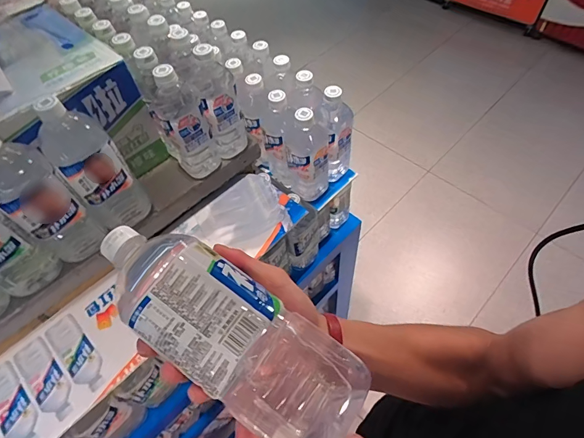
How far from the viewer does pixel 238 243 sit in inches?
26.07

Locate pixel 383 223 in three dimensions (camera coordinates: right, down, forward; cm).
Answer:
(50.8, 2.6, 201.3)

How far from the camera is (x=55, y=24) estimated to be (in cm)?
59.7

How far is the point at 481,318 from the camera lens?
1.683 m

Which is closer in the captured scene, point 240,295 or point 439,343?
point 240,295

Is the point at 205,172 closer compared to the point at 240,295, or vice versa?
the point at 240,295

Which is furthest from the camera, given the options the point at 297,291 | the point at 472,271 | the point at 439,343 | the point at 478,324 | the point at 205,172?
the point at 472,271

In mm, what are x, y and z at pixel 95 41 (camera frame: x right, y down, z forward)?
(-304, -275, 570)

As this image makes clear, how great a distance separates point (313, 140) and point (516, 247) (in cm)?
174.5

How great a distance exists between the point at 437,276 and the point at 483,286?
0.701 ft

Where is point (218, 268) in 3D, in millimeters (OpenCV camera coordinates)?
(-52, 35, 260)

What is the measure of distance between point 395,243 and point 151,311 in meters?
1.819

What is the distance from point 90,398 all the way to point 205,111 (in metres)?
0.462

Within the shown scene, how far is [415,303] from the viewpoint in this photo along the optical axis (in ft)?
5.683

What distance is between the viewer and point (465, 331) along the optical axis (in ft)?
1.363

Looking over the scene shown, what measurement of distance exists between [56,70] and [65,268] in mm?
293

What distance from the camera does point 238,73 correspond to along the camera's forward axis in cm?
71.3

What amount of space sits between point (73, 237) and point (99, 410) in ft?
0.913

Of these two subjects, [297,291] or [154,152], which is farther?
[154,152]

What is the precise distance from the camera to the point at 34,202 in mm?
467

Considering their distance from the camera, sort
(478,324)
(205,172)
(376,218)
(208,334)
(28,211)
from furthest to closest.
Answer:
(376,218) > (478,324) > (205,172) > (28,211) > (208,334)

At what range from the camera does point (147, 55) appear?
0.544 metres

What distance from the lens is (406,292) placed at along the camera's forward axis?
5.795 feet
